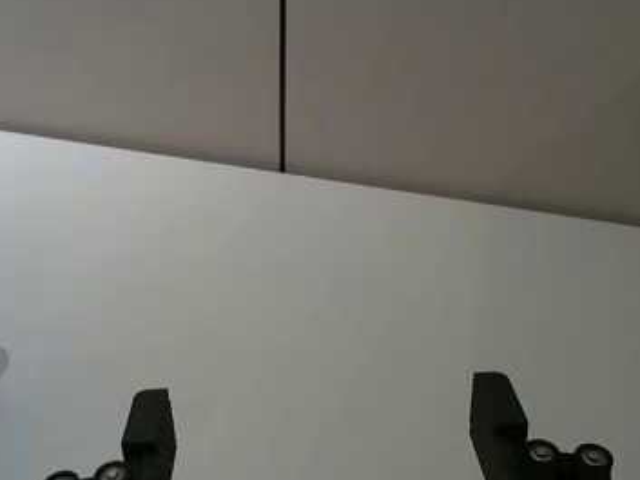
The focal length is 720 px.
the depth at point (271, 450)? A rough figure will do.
36 cm

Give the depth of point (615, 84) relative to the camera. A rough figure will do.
46 cm

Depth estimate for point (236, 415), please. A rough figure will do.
38 cm

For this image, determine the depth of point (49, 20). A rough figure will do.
53 cm

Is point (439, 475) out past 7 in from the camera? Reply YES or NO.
YES

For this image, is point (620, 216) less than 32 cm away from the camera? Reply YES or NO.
NO

